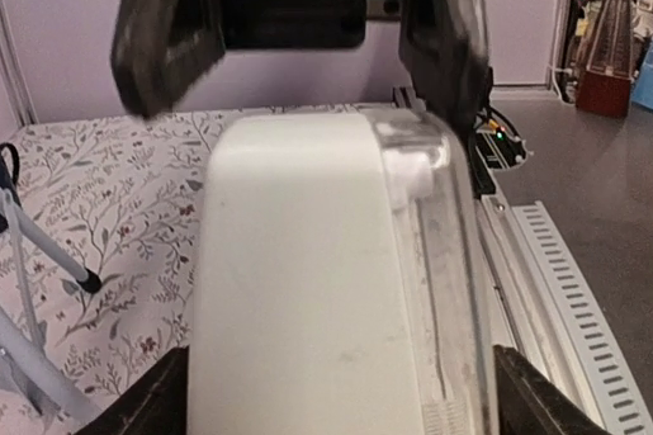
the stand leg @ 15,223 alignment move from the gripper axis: 21.7 centimeters left and 5.3 centimeters down
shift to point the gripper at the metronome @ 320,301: 0.4 centimeters left and 3.9 centimeters up
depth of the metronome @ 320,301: 6.5 centimeters
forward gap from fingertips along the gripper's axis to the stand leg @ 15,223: 12.4 centimeters
